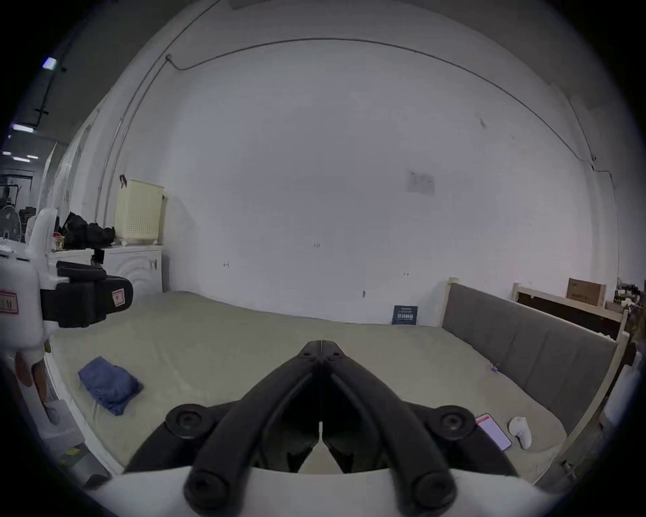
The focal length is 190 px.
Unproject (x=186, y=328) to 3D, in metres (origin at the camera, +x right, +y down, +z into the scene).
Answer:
(-0.657, 0.333, 0.727)

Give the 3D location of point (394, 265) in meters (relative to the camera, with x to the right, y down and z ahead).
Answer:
(0.464, 0.040, 1.189)

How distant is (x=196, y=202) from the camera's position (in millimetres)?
1238

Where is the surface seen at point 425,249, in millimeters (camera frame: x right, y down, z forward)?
(688, -65, 1171)

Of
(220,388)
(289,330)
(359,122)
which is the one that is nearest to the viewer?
(220,388)

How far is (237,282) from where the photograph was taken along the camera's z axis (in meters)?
1.25

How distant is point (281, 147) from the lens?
1177 mm

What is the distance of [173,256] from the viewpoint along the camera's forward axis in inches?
50.38

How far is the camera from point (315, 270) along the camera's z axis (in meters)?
1.22

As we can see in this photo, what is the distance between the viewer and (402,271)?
1.19m

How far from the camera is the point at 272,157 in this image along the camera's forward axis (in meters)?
1.19

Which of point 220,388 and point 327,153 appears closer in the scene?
point 220,388

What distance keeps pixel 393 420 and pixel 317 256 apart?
117.1cm

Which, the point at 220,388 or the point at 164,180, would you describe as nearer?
the point at 220,388

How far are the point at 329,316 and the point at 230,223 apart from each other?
0.93m

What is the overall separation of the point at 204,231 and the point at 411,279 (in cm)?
152.0

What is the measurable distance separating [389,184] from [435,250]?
545mm

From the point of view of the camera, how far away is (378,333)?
1.00 meters

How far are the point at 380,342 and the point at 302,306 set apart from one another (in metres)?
0.56

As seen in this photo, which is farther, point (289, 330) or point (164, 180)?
point (164, 180)

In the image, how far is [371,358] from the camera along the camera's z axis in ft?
2.40

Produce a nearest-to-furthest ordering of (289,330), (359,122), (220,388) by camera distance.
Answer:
(220,388)
(289,330)
(359,122)

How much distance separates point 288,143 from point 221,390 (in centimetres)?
141.6
